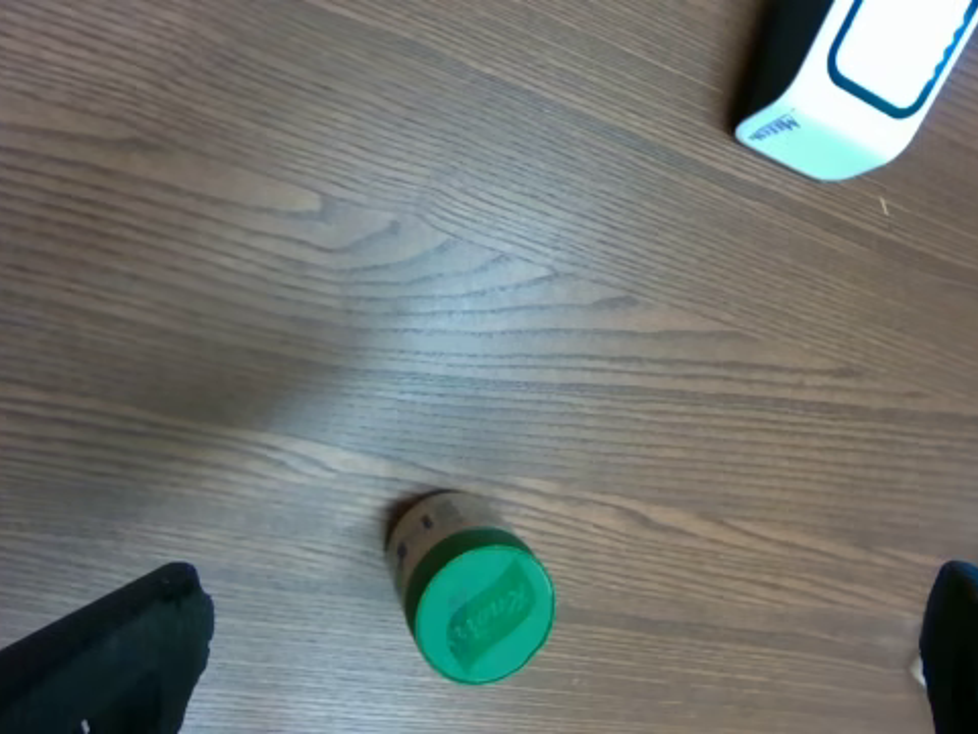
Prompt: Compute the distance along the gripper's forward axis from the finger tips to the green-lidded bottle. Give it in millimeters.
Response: Roughly 146 millimeters ahead of the tips.

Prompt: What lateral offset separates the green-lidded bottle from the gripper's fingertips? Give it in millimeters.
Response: For the green-lidded bottle: 24 millimeters left.

